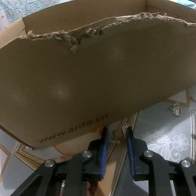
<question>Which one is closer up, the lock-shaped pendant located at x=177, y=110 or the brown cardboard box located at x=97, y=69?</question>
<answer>The brown cardboard box, I think.</answer>
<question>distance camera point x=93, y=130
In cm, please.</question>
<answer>I'd estimate 13.0 cm.</answer>
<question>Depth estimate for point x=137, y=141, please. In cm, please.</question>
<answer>I'd estimate 9.3 cm.</answer>
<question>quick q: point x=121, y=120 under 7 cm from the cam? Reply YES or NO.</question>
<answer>NO</answer>
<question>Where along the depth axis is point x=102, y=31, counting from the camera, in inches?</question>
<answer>Looks like 2.1 in.</answer>
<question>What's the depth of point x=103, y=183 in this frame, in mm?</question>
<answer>I'd say 95 mm.</answer>
